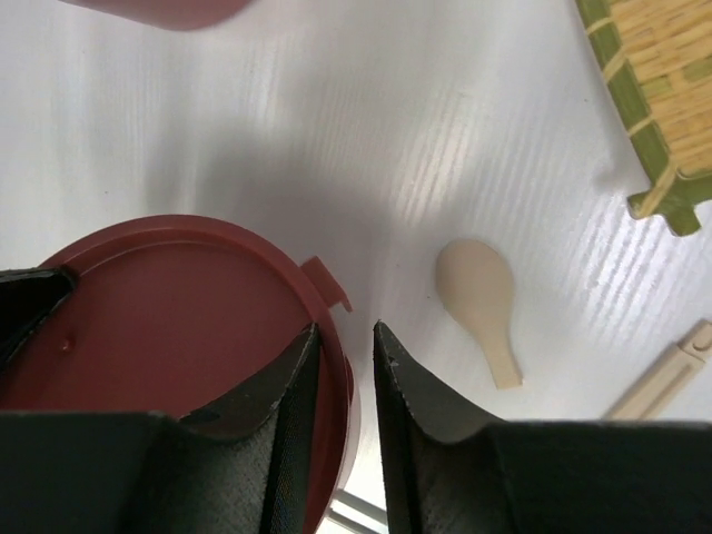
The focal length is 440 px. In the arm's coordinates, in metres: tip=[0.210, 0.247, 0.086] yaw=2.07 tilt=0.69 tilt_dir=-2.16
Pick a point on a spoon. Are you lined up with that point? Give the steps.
Spoon: pixel (473, 277)
Spot straight below the gripper: (401, 271)
Gap right in the image ≈ 0.035 m
Gap up in the image ≈ 0.001 m
Image right, in the arm's axes = (cos(yaw), sin(yaw)) = (cos(2.07), sin(2.07)) = (-0.479, 0.878)
Image up, in the arm's axes = (-sin(yaw), cos(yaw)) = (-0.878, -0.479)
Move = gap right * image right + gap up * image up = 0.035 * (-0.479, 0.878) + 0.001 * (-0.878, -0.479) = (-0.018, 0.030) m
Goal = tip + move = (0.210, 0.247) + (-0.018, 0.030) = (0.192, 0.277) m
Distance to move = sqrt((-0.018)^2 + 0.030^2) = 0.035 m
Lined up (within 0.02 m)? 0.035 >= 0.02, so no
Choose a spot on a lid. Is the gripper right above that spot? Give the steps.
Lid: pixel (186, 303)
Spot straight below the gripper: (401, 271)
Gap right in the image ≈ -0.068 m
Gap up in the image ≈ 0.000 m
Image right, in the arm's axes = (cos(yaw), sin(yaw)) = (cos(2.07), sin(2.07)) = (-0.479, 0.878)
Image up, in the arm's axes = (-sin(yaw), cos(yaw)) = (-0.878, -0.479)
Move = gap right * image right + gap up * image up = -0.068 * (-0.479, 0.878) + 0.000 * (-0.878, -0.479) = (0.033, -0.060) m
Goal = tip + move = (0.210, 0.247) + (0.033, -0.060) = (0.243, 0.187) m
Distance to move = sqrt(0.033^2 + (-0.060)^2) = 0.068 m
Lined up (within 0.02 m)? 0.068 >= 0.02, so no
